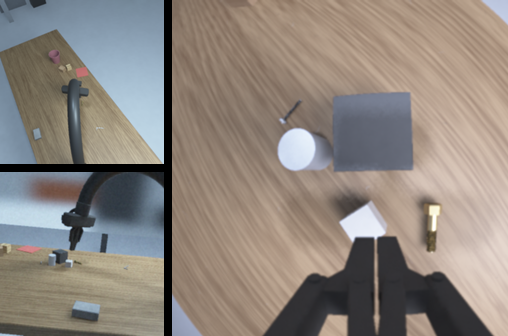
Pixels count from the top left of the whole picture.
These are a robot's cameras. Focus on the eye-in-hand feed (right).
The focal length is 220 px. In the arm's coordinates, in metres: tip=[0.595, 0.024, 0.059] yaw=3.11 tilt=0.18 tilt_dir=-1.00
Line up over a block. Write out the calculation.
Block: pixel (364, 222)
Going straight down, the gripper lands at: (383, 218)
Offset right in the picture ≈ -0.012 m
Offset up in the picture ≈ 0.003 m
Picture right, in the arm's axes = (cos(yaw), sin(yaw)) = (cos(3.11), sin(3.11)) = (-1.000, 0.032)
Picture up, in the arm's axes = (-sin(yaw), cos(yaw)) = (-0.032, -1.000)
Move = offset right × picture right + offset up × picture up = -0.012 × (-1.000, 0.032) + 0.003 × (-0.032, -1.000) = (0.012, -0.003) m
Target = tip + move = (0.595, 0.024) + (0.012, -0.003) = (0.607, 0.021) m
Length of the move = √(0.012² + (-0.003)²) = 0.012 m
Lined up before moving (within 0.02 m)? 0.012 < 0.02, so yes
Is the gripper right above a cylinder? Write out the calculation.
Cylinder: pixel (304, 151)
Going straight down, the gripper lands at: (383, 218)
Offset right in the picture ≈ -0.048 m
Offset up in the picture ≈ 0.052 m
Picture right, in the arm's axes = (cos(yaw), sin(yaw)) = (cos(3.11), sin(3.11)) = (-1.000, 0.032)
Picture up, in the arm's axes = (-sin(yaw), cos(yaw)) = (-0.032, -1.000)
Move = offset right × picture right + offset up × picture up = -0.048 × (-1.000, 0.032) + 0.052 × (-0.032, -1.000) = (0.046, -0.054) m
Target = tip + move = (0.595, 0.024) + (0.046, -0.054) = (0.641, -0.030) m
Length of the move = √(0.046² + (-0.054)²) = 0.071 m
Lined up (within 0.02 m)? 0.071 ≥ 0.02, so no
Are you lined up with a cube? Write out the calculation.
Cube: pixel (372, 132)
Going straight down, the gripper lands at: (383, 218)
Offset right in the picture ≈ -0.003 m
Offset up in the picture ≈ 0.060 m
Picture right, in the arm's axes = (cos(yaw), sin(yaw)) = (cos(3.11), sin(3.11)) = (-1.000, 0.032)
Picture up, in the arm's axes = (-sin(yaw), cos(yaw)) = (-0.032, -1.000)
Move = offset right × picture right + offset up × picture up = -0.003 × (-1.000, 0.032) + 0.060 × (-0.032, -1.000) = (0.001, -0.060) m
Target = tip + move = (0.595, 0.024) + (0.001, -0.060) = (0.596, -0.036) m
Length of the move = √(0.001² + (-0.060)²) = 0.060 m
Lined up (within 0.02 m)? 0.060 ≥ 0.02, so no
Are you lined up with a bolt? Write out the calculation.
Bolt: pixel (433, 213)
Going straight down, the gripper lands at: (383, 218)
Offset right in the picture ≈ 0.037 m
Offset up in the picture ≈ 0.006 m
Picture right, in the arm's axes = (cos(yaw), sin(yaw)) = (cos(3.11), sin(3.11)) = (-1.000, 0.032)
Picture up, in the arm's axes = (-sin(yaw), cos(yaw)) = (-0.032, -1.000)
Move = offset right × picture right + offset up × picture up = 0.037 × (-1.000, 0.032) + 0.006 × (-0.032, -1.000) = (-0.037, -0.005) m
Target = tip + move = (0.595, 0.024) + (-0.037, -0.005) = (0.558, 0.019) m
Length of the move = √((-0.037)² + (-0.005)²) = 0.037 m
Lined up (within 0.02 m)? 0.037 ≥ 0.02, so no
